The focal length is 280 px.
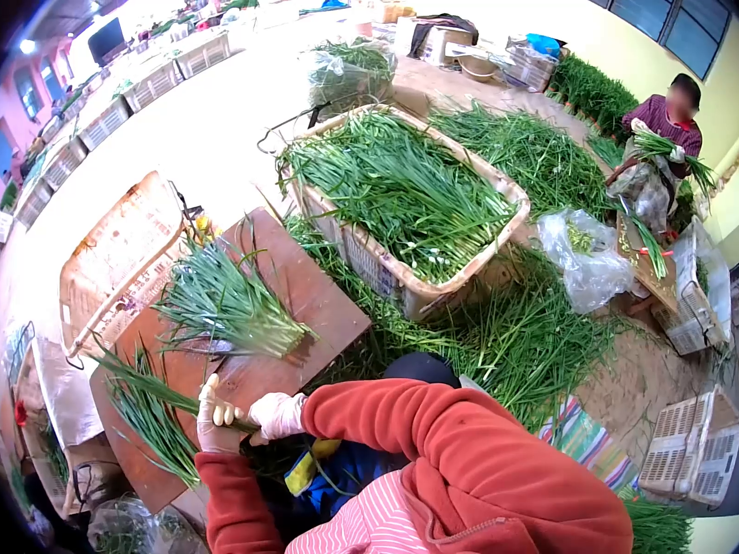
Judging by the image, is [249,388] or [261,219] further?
[261,219]

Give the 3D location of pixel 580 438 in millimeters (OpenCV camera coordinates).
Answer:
(733, 573, 667)

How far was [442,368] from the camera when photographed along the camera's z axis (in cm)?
44.5

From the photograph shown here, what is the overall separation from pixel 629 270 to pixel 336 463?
111.2cm

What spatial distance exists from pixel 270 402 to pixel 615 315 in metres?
1.357

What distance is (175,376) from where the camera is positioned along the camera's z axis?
0.494 meters

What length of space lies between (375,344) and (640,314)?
1268 millimetres

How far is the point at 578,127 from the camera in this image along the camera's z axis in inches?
64.26

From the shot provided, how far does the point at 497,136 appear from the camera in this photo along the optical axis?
126.3 centimetres

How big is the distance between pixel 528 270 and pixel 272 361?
97.2 centimetres

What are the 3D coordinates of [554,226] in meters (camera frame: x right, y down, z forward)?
(0.745, -0.209, 0.961)

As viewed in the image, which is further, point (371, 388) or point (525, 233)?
point (525, 233)

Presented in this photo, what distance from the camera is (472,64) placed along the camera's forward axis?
5.493 feet

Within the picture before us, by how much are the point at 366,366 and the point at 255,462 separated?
0.448 metres

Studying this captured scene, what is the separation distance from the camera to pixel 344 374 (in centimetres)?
77.3

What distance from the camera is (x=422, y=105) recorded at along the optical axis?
5.189ft

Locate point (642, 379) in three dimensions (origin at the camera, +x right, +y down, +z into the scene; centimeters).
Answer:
(127.0, 48.6, 78.6)

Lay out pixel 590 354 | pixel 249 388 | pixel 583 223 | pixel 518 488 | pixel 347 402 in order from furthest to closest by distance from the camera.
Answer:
pixel 583 223 → pixel 590 354 → pixel 249 388 → pixel 347 402 → pixel 518 488

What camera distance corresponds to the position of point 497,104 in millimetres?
1616

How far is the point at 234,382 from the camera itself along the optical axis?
49.2cm

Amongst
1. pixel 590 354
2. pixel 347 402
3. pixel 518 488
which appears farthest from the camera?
pixel 590 354

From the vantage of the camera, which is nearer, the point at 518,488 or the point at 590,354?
the point at 518,488

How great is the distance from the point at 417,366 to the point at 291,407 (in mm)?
200
